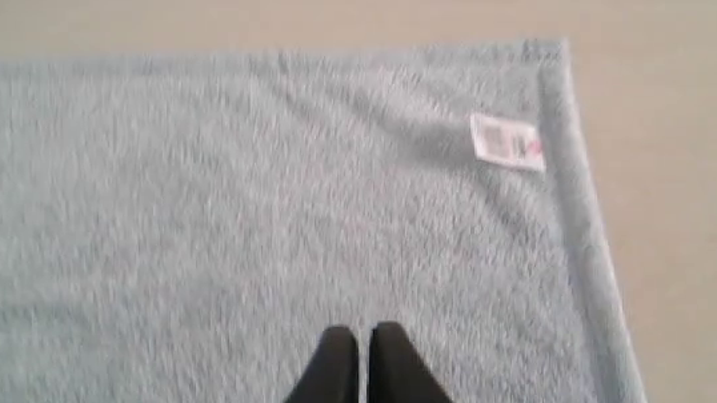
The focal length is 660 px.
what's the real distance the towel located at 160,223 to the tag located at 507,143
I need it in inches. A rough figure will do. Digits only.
8
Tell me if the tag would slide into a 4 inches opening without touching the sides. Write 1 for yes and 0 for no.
1
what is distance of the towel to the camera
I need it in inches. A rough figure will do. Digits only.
14
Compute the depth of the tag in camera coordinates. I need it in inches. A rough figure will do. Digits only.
15
